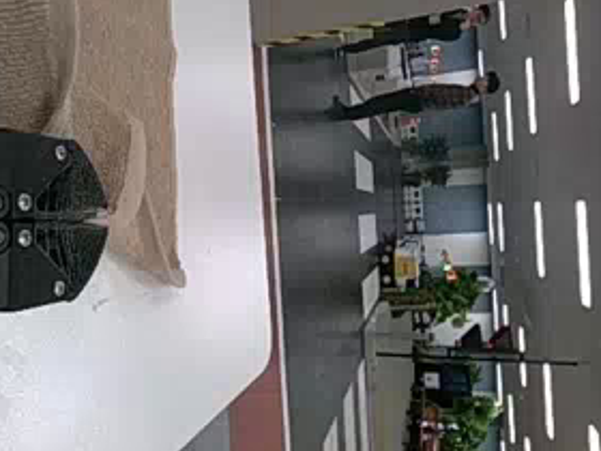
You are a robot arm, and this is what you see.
Compute the depth of the surface at (179,372) in camera coordinates.
[A] 0.39 m
[B] 0.81 m
A

Taking depth into account, what's the distance between the surface at (451,123) and the surface at (471,198)?
[A] 2.08 m
[B] 4.17 m
A

I want the depth gap: how far behind the surface at (265,447) is the surface at (471,198)?
[A] 6.60 m
[B] 15.13 m
[C] 9.99 m
C

Please tell me the depth of the surface at (451,123) as seen from the camera.
[A] 12.75 m
[B] 21.49 m
A

The surface at (265,310) closer than the surface at (563,151)?
[A] No
[B] Yes
B

Quick one: depth of the surface at (277,385)?
[A] 3.17 m
[B] 5.75 m
A

Estimate the real-world distance between the surface at (179,372) and the surface at (277,385).
[A] 2.94 m
[B] 4.54 m
A

